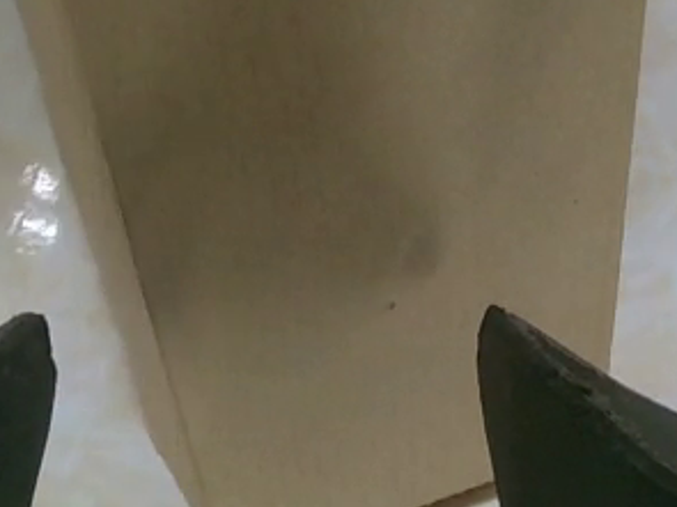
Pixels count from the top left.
**Question:** From where this photo was taken, how far away is the spot at pixel column 69, row 145?
1) 0.08 metres
2) 0.18 metres
3) 0.04 metres
4) 0.38 metres
**Answer:** 2) 0.18 metres

**Question:** Find the real distance, not the image one, between the spot at pixel column 69, row 145 and the spot at pixel column 154, row 441.
1) 0.05 metres
2) 0.02 metres
3) 0.09 metres
4) 0.03 metres
**Answer:** 3) 0.09 metres

**Question:** How far away does the spot at pixel column 221, row 386 sit from the point where this was shot?
1) 0.16 metres
2) 0.28 metres
**Answer:** 1) 0.16 metres

**Question:** The spot at pixel column 221, row 386 and the spot at pixel column 446, row 65: distance?
1) 0.07 metres
2) 0.10 metres
**Answer:** 1) 0.07 metres

**Question:** what is distance of the spot at pixel column 549, row 400 to the camera
1) 0.20 metres
2) 0.12 metres
**Answer:** 2) 0.12 metres

**Question:** From where this photo was taken, how far away is the spot at pixel column 308, row 299?
1) 0.16 metres
2) 0.08 metres
**Answer:** 1) 0.16 metres

**Question:** please estimate depth for the spot at pixel column 446, row 65
1) 0.14 metres
2) 0.04 metres
3) 0.08 metres
**Answer:** 1) 0.14 metres

